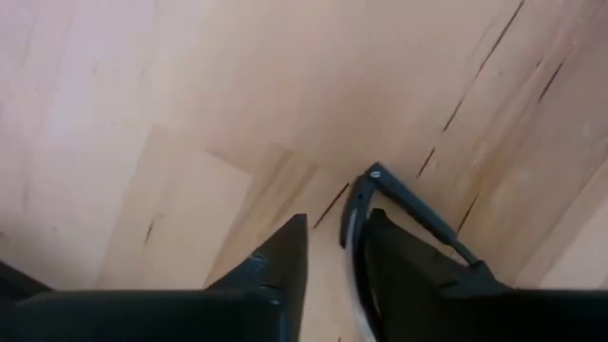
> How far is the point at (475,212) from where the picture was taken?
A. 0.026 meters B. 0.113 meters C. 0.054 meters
B. 0.113 meters
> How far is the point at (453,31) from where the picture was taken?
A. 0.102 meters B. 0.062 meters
A. 0.102 meters
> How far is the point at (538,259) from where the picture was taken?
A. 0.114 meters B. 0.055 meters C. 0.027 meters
A. 0.114 meters
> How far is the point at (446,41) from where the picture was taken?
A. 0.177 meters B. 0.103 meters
B. 0.103 meters
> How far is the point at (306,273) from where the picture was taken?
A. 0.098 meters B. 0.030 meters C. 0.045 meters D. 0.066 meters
A. 0.098 meters
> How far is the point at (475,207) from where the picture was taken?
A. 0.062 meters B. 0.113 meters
B. 0.113 meters
